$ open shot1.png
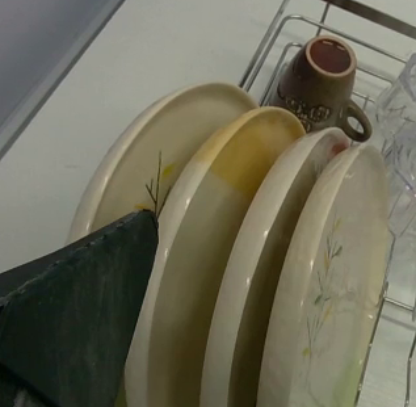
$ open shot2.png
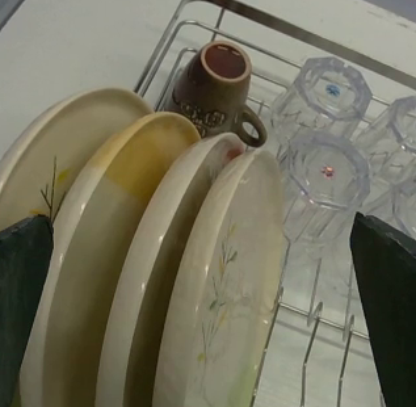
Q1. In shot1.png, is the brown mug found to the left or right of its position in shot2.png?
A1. right

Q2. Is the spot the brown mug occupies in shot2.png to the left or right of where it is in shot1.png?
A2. left

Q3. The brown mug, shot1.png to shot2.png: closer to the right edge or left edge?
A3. left edge

